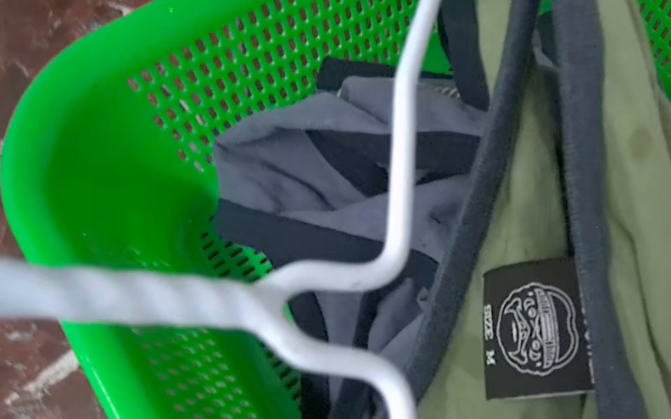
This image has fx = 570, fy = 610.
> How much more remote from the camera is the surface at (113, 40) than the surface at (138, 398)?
That's about 2.8 in.
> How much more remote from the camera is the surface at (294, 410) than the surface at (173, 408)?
That's about 2.7 in.
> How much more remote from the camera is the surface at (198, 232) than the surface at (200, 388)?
That's about 3.5 in.
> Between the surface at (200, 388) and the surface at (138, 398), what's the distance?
I'd say 1.7 in.
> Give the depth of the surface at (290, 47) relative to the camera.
13.3 in from the camera.
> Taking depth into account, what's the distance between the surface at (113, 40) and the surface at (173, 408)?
About 6.3 in.
